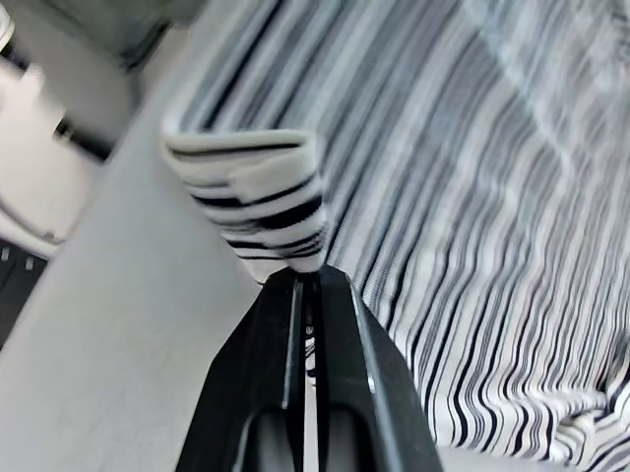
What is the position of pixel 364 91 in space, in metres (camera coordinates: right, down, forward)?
(0.022, -0.068, 0.126)

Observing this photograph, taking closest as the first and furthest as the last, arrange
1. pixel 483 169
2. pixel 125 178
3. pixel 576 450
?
pixel 125 178, pixel 483 169, pixel 576 450

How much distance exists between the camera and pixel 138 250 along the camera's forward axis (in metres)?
0.126

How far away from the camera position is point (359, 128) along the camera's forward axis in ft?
0.416

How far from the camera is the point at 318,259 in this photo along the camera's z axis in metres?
0.078

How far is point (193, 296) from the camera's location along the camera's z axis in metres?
0.132

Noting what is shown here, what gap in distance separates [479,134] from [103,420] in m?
0.223

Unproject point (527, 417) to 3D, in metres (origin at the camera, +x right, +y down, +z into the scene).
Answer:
(0.154, 0.117, 0.214)

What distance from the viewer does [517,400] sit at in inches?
8.35

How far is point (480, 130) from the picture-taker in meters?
0.158

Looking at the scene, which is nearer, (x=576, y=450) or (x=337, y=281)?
(x=337, y=281)

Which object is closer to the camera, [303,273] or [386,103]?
[303,273]

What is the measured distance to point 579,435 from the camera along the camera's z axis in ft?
0.780

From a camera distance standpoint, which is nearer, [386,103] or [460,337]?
[386,103]

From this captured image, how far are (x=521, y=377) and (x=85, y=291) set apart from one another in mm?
268

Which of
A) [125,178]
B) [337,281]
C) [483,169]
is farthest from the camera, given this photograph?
[483,169]

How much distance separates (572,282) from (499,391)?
0.325 ft

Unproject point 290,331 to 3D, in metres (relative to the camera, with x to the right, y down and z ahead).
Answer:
(-0.005, 0.016, 0.064)

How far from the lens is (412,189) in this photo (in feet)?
0.478

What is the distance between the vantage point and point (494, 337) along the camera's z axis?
7.72 inches

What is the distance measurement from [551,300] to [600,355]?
4.34 inches

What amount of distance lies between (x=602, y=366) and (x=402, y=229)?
263mm

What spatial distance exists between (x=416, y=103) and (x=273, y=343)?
127mm
